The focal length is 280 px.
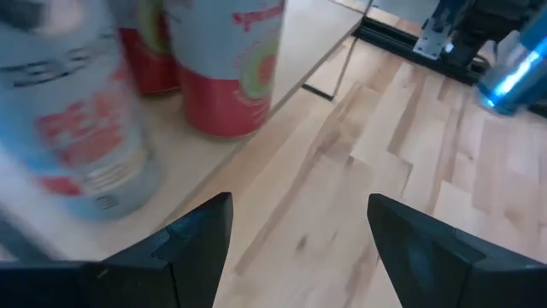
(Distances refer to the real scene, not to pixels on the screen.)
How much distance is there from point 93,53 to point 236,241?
25.3 centimetres

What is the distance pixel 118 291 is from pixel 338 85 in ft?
1.64

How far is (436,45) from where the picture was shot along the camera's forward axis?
0.59m

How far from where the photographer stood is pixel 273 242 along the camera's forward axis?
0.31 metres

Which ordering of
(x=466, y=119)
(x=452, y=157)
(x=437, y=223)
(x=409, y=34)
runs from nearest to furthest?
(x=437, y=223), (x=452, y=157), (x=466, y=119), (x=409, y=34)

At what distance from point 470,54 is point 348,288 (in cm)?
52.1

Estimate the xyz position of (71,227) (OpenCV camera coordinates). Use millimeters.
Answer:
(-112, 39, 151)

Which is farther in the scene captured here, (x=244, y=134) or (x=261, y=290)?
(x=261, y=290)

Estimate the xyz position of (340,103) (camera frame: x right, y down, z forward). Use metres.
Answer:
(0.110, -0.090, 0.473)

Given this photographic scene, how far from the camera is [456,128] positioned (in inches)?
18.62

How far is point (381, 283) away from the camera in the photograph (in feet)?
0.98

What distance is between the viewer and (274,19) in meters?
0.14

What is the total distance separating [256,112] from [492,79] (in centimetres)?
28.1

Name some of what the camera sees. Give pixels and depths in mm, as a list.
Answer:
- red-and-white cans (227,69): 149 mm

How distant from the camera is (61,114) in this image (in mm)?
93

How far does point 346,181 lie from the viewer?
1.236 feet

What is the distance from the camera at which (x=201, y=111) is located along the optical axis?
0.18m

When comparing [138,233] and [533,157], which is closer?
[138,233]
